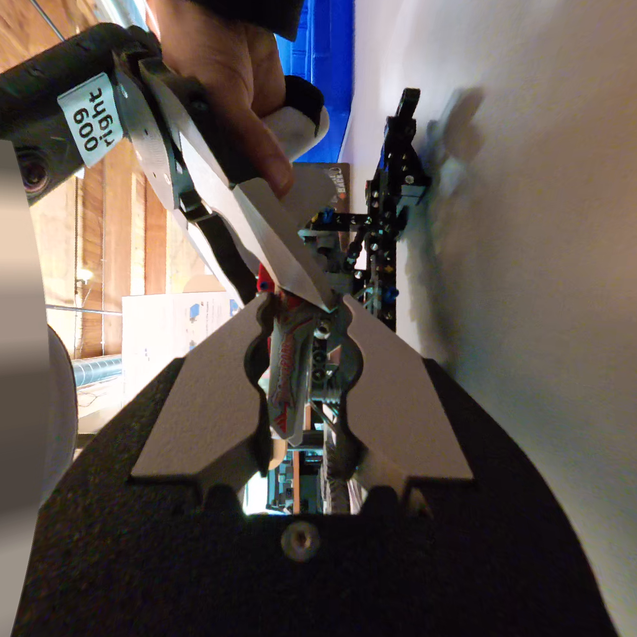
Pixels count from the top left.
depth from camera for the surface at (448,258)
=> ~14.8 centimetres.
How much distance lies between the surface at (448,258) and the surface at (517,123), point to point?
=> ~5.5 centimetres.
For the surface at (517,123) and the surface at (39,173), which is farther from the camera?
=> The surface at (39,173).
From the camera's viewpoint, is the surface at (517,184) closer in than the surface at (177,138)? Answer yes or no.
=> Yes.
What depth does the camera see the surface at (348,440) at?
=> ~7.1 centimetres.
The surface at (151,492) is less than 3 centimetres from camera, true? Answer yes or no.
=> No.
